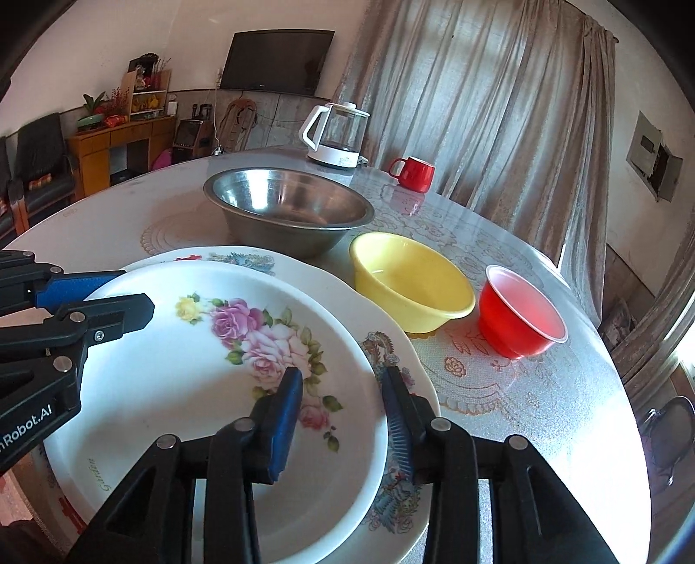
What's the camera's distance to the kettle near [337, 135]? No need to be exact. Answer in a sentence.
Measured from the camera, the kettle near [337, 135] is 22 inches away.
Distance of the larger patterned plate near [391, 343] from the lens? No need to be exact. Answer in a sentence.
Seen from the camera, the larger patterned plate near [391, 343] lies at a depth of 6 inches.
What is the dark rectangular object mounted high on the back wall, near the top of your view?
A flat-screen TV.
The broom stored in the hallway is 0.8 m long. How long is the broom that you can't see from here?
The broom in the hallway is 0.8 m long.
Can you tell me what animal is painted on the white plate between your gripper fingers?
No animal; it's painted with flowers.
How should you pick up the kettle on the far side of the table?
By its handle, keeping it upright.
